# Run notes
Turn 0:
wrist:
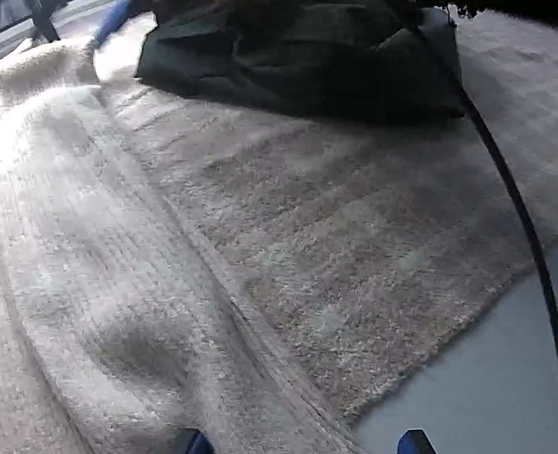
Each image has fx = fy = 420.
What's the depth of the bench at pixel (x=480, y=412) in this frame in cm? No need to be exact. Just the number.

12

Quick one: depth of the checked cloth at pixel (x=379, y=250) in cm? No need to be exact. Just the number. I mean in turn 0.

16

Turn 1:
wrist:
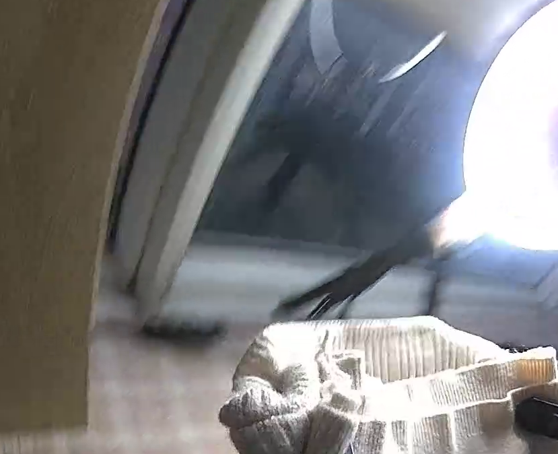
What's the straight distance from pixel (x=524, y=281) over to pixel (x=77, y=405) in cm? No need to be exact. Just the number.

86

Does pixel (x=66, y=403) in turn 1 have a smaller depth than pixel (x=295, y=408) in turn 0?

no

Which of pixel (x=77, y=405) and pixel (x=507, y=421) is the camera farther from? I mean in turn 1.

pixel (x=77, y=405)

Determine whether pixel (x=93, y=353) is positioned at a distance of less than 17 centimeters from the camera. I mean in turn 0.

yes

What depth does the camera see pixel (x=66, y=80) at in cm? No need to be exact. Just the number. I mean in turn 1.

17

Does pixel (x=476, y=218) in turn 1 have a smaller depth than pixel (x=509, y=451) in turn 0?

no

